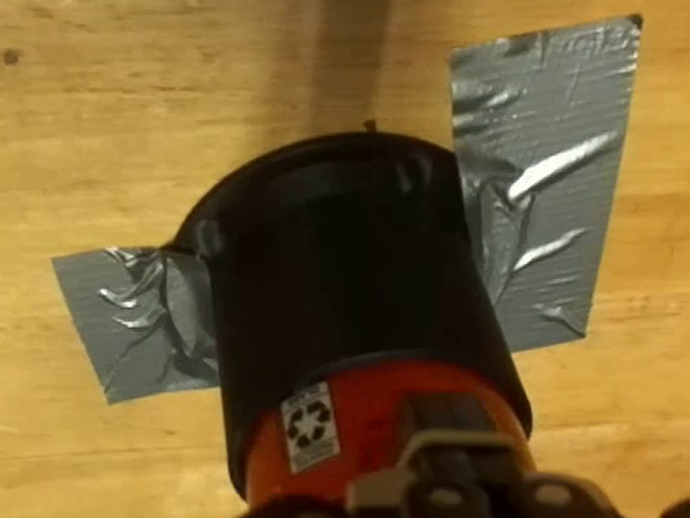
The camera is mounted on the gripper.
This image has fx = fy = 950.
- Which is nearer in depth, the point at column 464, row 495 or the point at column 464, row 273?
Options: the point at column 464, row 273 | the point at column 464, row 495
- the point at column 464, row 495
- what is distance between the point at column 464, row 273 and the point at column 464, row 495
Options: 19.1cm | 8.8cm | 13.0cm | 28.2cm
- 13.0cm
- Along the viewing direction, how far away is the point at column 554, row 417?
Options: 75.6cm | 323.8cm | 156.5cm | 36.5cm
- 36.5cm
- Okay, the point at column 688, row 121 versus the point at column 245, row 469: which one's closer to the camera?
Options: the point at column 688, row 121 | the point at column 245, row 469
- the point at column 245, row 469
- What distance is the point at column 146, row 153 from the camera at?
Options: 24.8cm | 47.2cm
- 24.8cm
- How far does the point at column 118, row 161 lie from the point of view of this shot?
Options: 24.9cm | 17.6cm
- 24.9cm
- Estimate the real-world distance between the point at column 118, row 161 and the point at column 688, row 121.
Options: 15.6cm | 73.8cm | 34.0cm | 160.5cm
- 15.6cm
